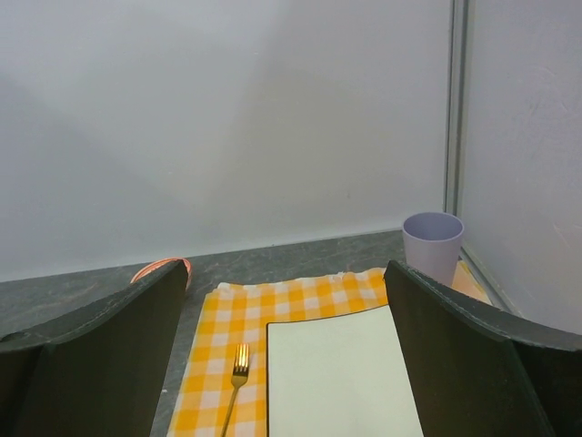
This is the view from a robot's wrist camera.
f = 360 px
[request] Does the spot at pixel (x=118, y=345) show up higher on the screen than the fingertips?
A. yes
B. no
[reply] B.
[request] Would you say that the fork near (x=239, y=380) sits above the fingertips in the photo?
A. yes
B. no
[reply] B.
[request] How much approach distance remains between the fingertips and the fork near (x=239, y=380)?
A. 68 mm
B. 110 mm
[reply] A.
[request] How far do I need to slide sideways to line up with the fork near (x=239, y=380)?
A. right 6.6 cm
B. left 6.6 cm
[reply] B.
